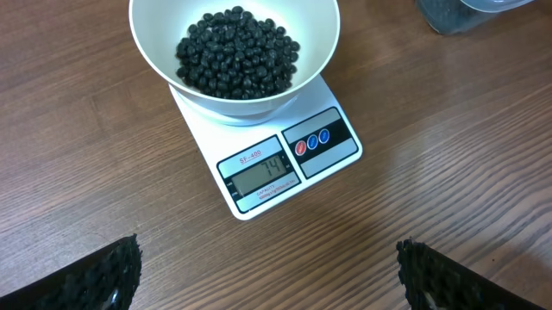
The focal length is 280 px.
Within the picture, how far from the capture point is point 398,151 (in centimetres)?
32.1

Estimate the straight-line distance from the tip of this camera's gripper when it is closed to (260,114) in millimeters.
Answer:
172

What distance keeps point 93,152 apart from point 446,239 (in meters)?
0.38

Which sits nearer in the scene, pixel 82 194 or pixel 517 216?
pixel 82 194

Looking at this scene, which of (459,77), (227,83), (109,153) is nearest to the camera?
(227,83)

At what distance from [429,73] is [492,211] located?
0.18m

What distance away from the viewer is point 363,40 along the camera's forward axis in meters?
0.36

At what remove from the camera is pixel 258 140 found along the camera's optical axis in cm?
28.0

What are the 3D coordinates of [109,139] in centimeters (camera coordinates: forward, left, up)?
(28.6, 17.3, 1.7)

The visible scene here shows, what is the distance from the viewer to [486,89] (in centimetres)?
36.0

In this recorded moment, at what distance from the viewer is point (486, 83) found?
36.3 centimetres

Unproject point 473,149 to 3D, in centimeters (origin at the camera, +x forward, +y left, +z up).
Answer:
(33.3, -23.6, 0.8)

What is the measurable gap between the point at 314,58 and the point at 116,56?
22.3 centimetres

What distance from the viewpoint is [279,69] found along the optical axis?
0.27m

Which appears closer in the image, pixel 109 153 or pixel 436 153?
pixel 109 153

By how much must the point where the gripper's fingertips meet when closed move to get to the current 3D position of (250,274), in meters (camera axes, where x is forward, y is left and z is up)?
(0.171, 0.025, -0.080)

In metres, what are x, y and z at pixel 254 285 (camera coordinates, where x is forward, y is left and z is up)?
(0.265, 0.021, -0.123)

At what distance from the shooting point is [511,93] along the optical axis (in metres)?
0.36

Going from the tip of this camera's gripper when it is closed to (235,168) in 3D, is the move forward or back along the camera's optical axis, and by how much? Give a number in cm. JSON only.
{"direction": "forward", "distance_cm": 17.6}

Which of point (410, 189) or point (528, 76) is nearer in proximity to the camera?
point (410, 189)

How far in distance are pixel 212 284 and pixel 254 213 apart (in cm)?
7.7

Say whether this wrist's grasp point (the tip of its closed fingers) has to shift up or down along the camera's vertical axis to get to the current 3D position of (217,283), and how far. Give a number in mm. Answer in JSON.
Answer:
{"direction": "down", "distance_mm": 86}

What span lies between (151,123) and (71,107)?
8.4 cm

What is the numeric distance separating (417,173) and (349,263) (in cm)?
12.8

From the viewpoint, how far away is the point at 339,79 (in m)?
0.34

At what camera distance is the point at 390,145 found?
1.055 feet

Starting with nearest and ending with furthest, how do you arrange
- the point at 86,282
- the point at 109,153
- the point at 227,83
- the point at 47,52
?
the point at 86,282, the point at 227,83, the point at 109,153, the point at 47,52
